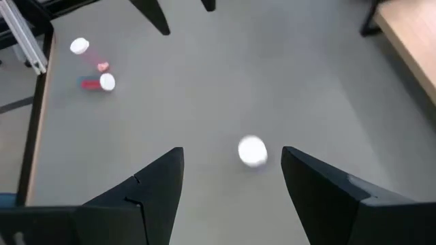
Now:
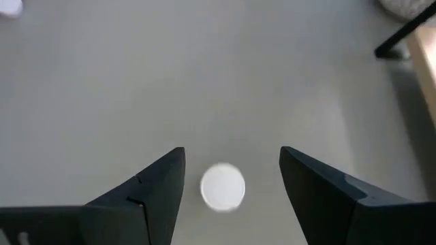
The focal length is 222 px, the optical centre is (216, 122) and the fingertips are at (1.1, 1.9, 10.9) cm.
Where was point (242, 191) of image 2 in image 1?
[265, 151]
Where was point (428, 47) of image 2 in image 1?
[395, 20]
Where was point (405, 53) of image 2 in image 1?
[381, 27]
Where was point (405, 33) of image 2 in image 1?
[373, 12]
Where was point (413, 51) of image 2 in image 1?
[382, 25]
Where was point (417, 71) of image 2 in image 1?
[391, 40]
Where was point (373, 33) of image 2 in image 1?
[355, 18]
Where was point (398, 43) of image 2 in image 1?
[372, 20]
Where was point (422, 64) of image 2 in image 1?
[392, 35]
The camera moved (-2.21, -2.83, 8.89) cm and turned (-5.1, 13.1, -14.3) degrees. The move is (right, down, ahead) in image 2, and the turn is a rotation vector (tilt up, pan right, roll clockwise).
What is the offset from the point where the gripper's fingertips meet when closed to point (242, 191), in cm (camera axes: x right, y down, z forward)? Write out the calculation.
In image 1: (265, 151)
Lens distortion: small
Without the rotation = (265, 151) rotated by (5.1, -13.1, 14.3) degrees = (208, 135)
Disparity in y = 135 - 191 = -56 px
Pixels from centre = 135 - 122 = 13 px
Depth = (focal length · move down - pixels from centre · move ahead) / disparity = (222 · (-2.83) - 13 · 8.89) / (-56) = (-628.26 - 115.57) / (-56) = -743.83 / (-56) = 13.3 cm
Right of the camera = (x - centre x) · depth / focal length = (242 - 216) · 13.3 / 222 = 1.6 cm
Down from the camera = (y - centre y) · depth / focal length = (191 - 122) · 13.3 / 222 = 4.1 cm
Offset = (right, down, depth) - fingertips = (1.6, 4.1, 13.3) - (1.1, 1.9, 10.9) = (0.5, 2.2, 2.4) cm
Between the fingers? no
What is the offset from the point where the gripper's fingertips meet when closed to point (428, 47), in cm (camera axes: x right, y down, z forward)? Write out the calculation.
In image 1: (395, 20)
Lens distortion: small
Without the rotation = (395, 20) rotated by (5.1, -13.1, 14.3) degrees = (346, 49)
Disparity in x = 346 - 428 = -82 px
Pixels from centre = 346 - 216 = 130 px
Depth = (focal length · move right - pixels from centre · move ahead) / disparity = (222 · (-2.21) - 130 · 8.89) / (-82) = (-490.62 - 1155.7) / (-82) = -1646.32 / (-82) = 20.1 cm
Right of the camera ≈ 19.5 cm
Down from the camera ≈ -6.9 cm
Offset = (right, down, depth) - fingertips = (19.5, -6.9, 20.1) - (1.1, 1.9, 10.9) = (18.4, -8.8, 9.2) cm
Between the fingers? no
